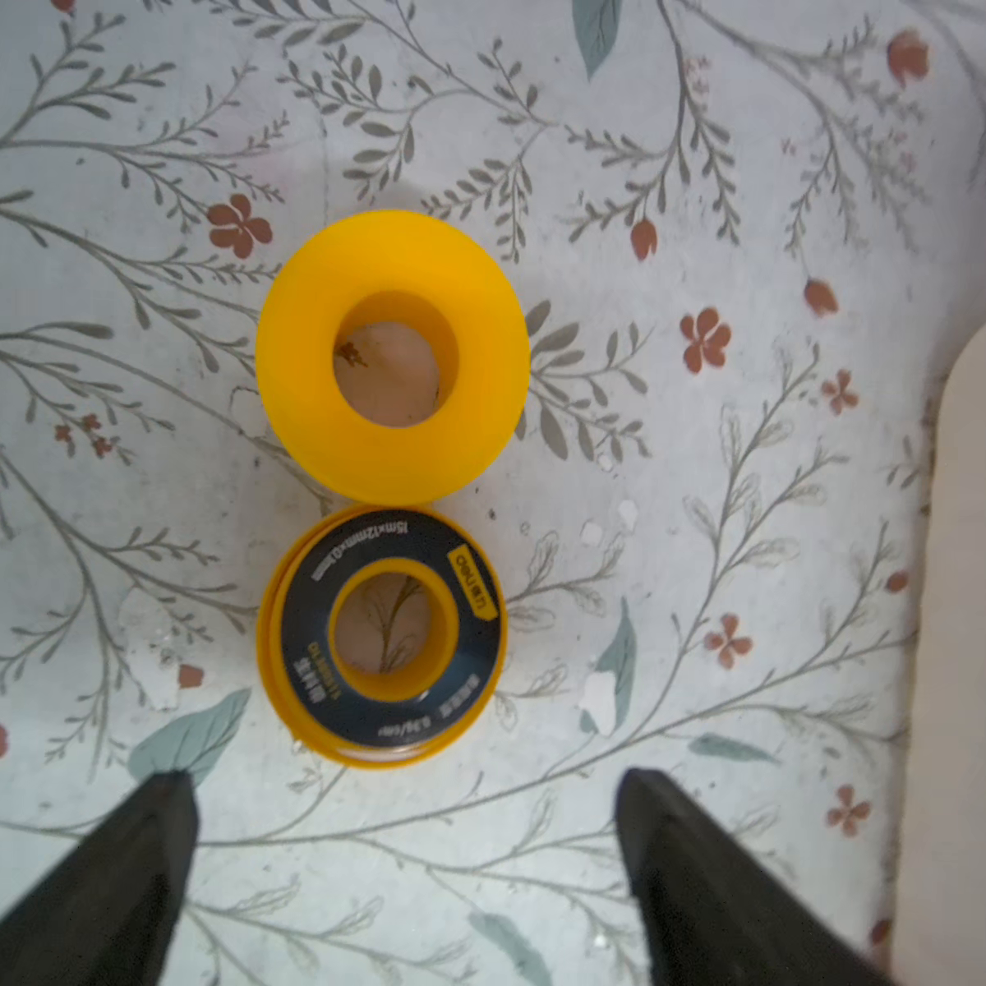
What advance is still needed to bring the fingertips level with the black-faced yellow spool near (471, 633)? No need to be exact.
4 cm.
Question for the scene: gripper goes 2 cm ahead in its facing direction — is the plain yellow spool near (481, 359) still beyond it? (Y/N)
Y.
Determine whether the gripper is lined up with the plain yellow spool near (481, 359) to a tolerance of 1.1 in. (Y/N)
N.
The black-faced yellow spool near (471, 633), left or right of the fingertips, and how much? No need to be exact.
1 cm right.
